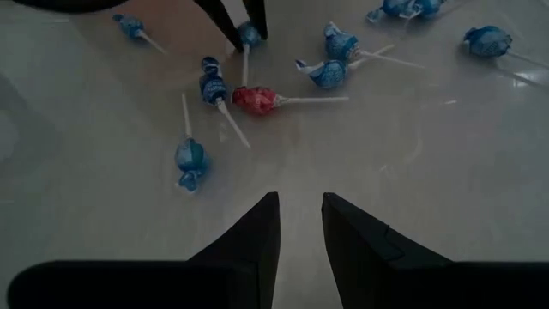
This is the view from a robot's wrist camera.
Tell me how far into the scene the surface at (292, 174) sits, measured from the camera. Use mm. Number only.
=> 176
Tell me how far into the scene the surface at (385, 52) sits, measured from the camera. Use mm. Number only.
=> 223
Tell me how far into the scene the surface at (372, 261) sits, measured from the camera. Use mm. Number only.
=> 63
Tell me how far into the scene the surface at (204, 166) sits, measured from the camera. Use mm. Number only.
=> 179
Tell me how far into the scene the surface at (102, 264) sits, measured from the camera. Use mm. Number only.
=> 35
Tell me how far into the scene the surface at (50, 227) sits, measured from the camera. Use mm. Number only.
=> 176
